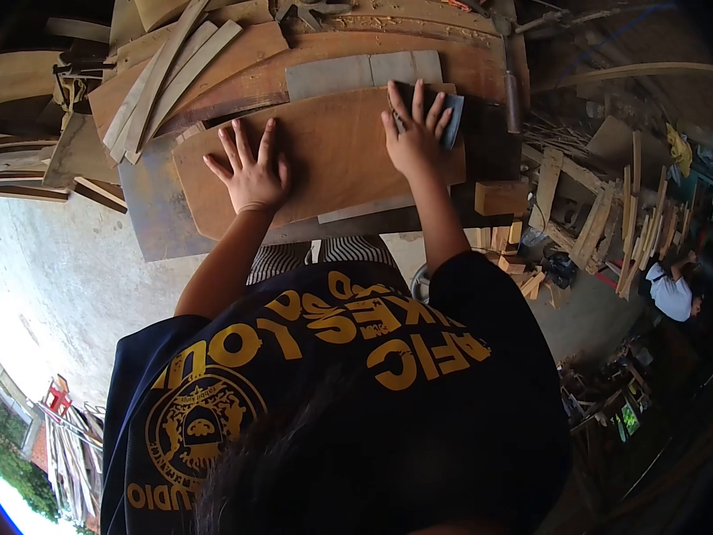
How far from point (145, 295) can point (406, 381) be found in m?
1.81

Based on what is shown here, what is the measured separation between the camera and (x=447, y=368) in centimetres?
19.7

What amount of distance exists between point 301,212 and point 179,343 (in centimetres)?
31.5

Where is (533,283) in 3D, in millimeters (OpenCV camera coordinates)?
(1281, 113, 1681)

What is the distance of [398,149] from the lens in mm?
392

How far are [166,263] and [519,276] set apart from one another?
2.13 m

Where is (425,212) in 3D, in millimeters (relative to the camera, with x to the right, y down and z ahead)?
(106, -83, 404)

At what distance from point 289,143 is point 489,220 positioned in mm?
453

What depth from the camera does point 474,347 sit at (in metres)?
0.23

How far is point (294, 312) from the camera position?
0.23m

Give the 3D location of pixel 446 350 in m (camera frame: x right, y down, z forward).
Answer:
(0.075, 0.069, 0.212)

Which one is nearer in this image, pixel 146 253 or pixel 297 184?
pixel 297 184

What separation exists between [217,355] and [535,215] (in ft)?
5.62

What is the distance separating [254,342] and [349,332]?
70 millimetres

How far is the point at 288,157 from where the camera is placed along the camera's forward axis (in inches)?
15.71

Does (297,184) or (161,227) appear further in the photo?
(161,227)

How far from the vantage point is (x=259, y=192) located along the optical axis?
385mm

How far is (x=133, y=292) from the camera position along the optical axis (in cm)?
133.1

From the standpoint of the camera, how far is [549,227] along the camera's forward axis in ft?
4.17

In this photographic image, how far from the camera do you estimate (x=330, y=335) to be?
195 millimetres
